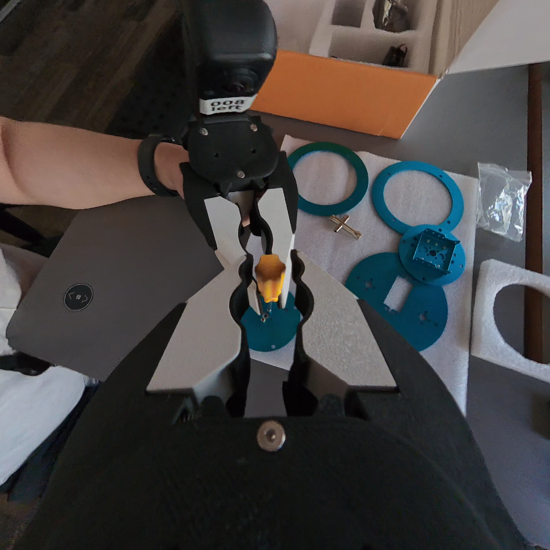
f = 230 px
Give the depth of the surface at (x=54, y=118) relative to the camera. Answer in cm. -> 132.9 cm, roughly.
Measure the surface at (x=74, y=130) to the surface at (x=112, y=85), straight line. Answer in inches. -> I'd say 65.2 in.
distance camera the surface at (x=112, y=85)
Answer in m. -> It's roughly 1.392 m from the lens.
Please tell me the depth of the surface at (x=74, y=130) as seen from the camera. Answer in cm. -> I'd estimate 27.3 cm.
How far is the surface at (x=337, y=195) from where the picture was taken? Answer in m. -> Roughly 0.315 m from the viewpoint.
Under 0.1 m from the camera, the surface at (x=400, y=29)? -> No.
